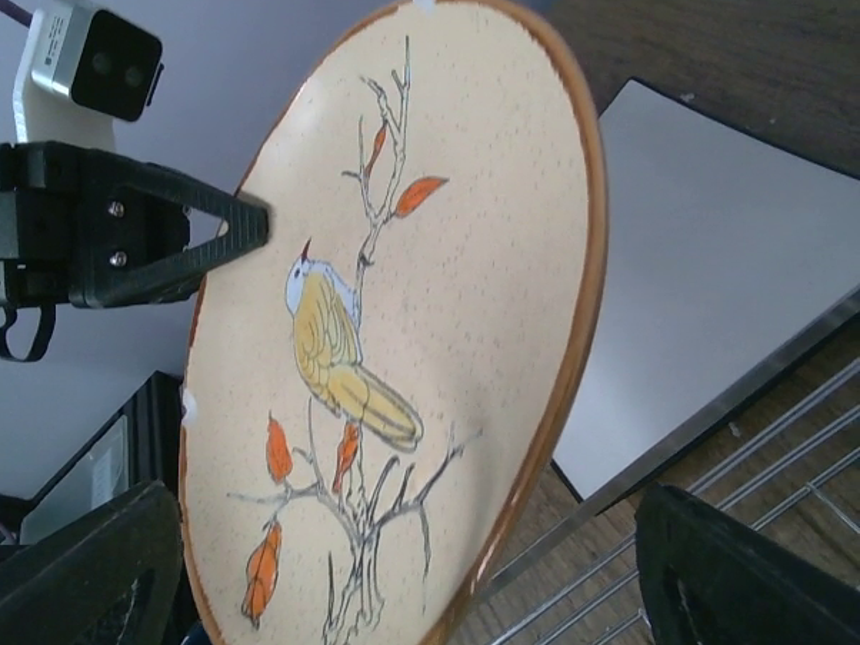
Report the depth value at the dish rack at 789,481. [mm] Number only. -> 255
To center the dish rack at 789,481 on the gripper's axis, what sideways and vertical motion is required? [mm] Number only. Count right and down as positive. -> [177, 106]
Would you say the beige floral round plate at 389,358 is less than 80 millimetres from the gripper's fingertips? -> yes
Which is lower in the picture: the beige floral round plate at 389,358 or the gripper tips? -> the gripper tips
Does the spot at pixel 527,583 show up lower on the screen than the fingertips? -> yes
